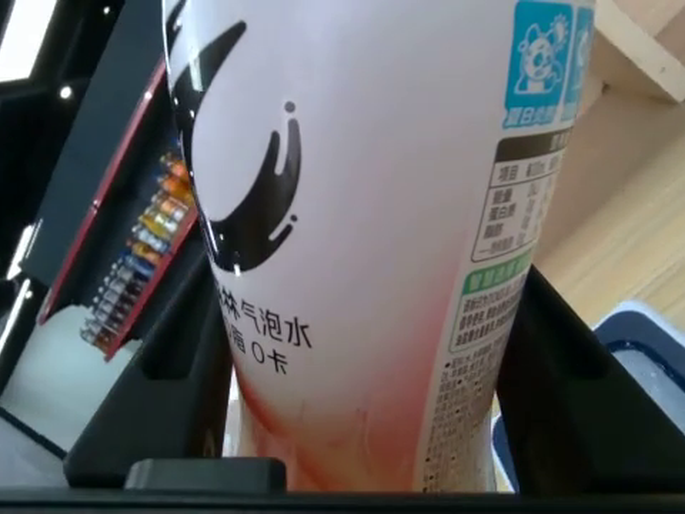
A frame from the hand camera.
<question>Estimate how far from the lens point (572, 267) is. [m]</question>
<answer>It's about 0.360 m away.</answer>
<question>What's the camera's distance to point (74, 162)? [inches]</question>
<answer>It's roughly 78.4 in from the lens.</answer>
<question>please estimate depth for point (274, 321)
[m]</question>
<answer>Approximately 0.075 m.</answer>
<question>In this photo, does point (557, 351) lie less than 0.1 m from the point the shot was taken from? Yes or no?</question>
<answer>Yes.</answer>
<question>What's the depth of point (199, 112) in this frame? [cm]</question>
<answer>It's 6.4 cm away.</answer>
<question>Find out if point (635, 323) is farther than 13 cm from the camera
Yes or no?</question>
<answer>Yes.</answer>
